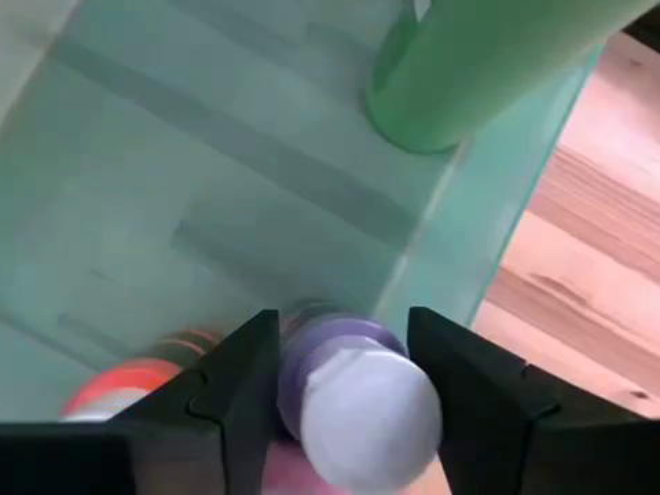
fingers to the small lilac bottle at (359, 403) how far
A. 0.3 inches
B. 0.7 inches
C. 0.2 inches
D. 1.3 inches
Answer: D
